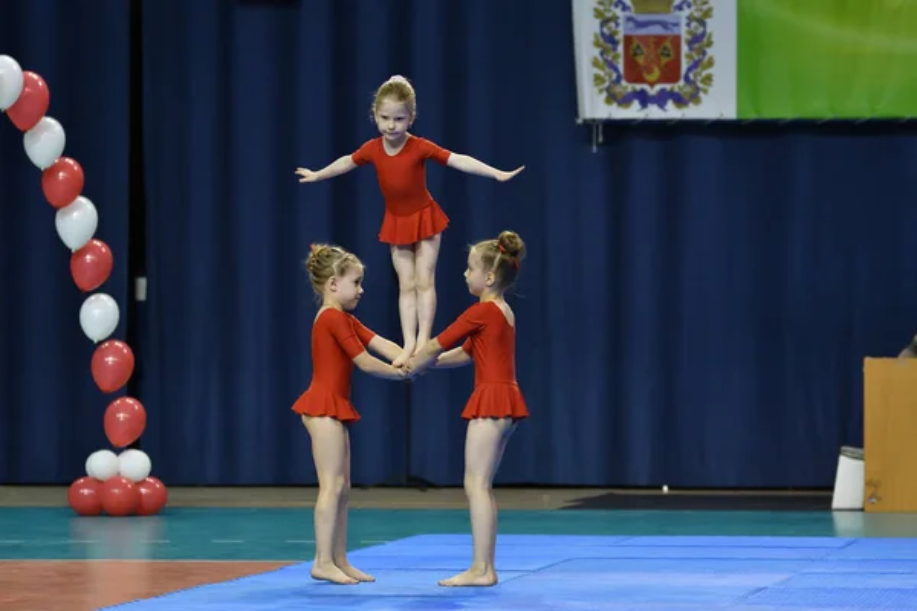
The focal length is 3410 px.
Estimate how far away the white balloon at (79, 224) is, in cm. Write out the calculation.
Endpoints: (58, 236), (97, 210)
True span ≈ 25.3 cm
Span in pixels = √((97 − 58)² + (236 − 210)²) = 47 px
Distance from the camera = focal length × true span ÷ span in pixels = 3410 × 25.3 ÷ 47 = 1835.6 cm
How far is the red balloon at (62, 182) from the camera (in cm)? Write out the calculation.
Endpoints: (45, 197), (81, 166)
True span ≈ 26.1 cm
Span in pixels = √((81 − 45)² + (197 − 166)²) = 48 px
Distance from the camera = focal length × true span ÷ span in pixels = 3410 × 26.1 ÷ 48 = 1854.2 cm
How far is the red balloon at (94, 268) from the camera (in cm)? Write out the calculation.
Endpoints: (91, 238), (91, 291)
True span ≈ 29.2 cm
Span in pixels = 291 − 238 = 53 px
Distance from the camera = focal length × true span ÷ span in pixels = 3410 × 29.2 ÷ 53 = 1878.7 cm
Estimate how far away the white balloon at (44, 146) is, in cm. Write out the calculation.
Endpoints: (27, 156), (62, 126)
True span ≈ 25.2 cm
Span in pixels = √((62 − 27)² + (156 − 126)²) = 46 px
Distance from the camera = focal length × true span ÷ span in pixels = 3410 × 25.2 ÷ 46 = 1868.1 cm
